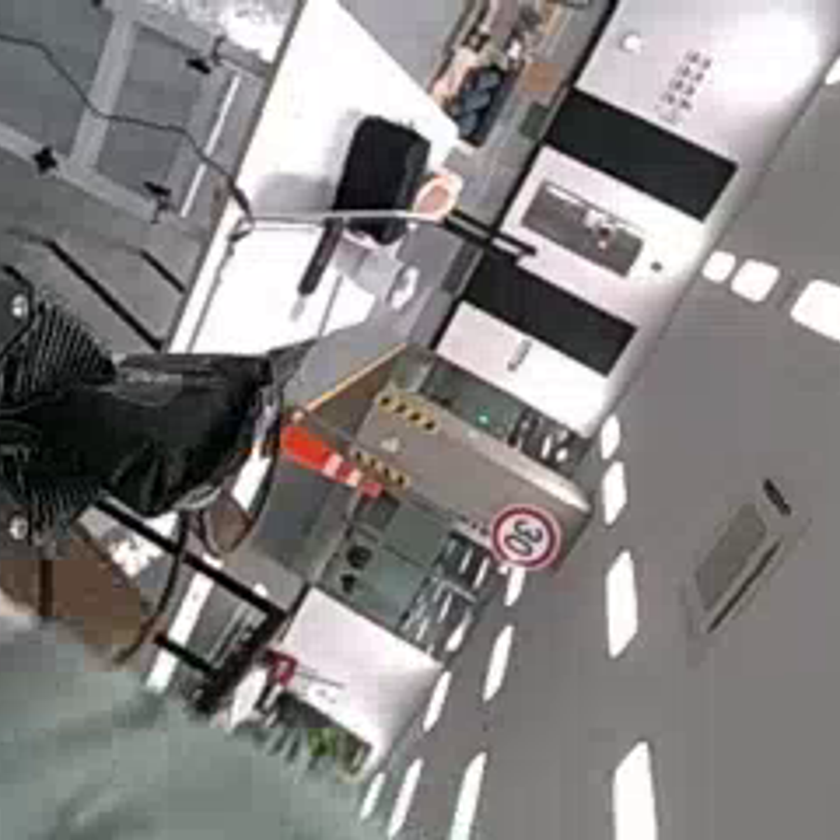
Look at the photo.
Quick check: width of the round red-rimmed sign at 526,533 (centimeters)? 39.9 centimeters wide.
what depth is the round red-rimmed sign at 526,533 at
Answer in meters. The camera is 4.904 meters from the round red-rimmed sign at 526,533.
